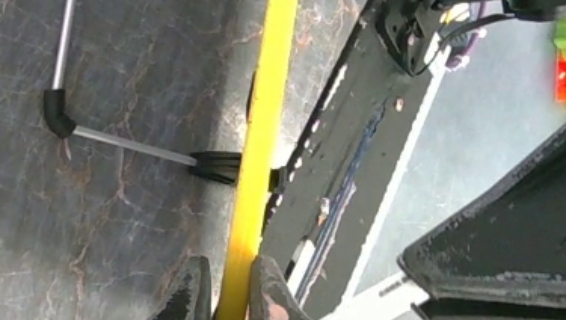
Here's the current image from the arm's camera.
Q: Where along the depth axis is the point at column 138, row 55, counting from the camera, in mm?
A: Around 365 mm.
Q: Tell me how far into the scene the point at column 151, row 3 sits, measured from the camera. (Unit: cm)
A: Roughly 37.0 cm.
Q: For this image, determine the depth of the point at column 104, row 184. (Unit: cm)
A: 35.1 cm, roughly.
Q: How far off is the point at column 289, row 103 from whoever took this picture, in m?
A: About 0.471 m from the camera.
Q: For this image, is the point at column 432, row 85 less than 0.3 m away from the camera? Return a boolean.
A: False
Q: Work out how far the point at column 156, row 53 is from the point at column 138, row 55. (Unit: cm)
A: Roughly 1.3 cm in a straight line.
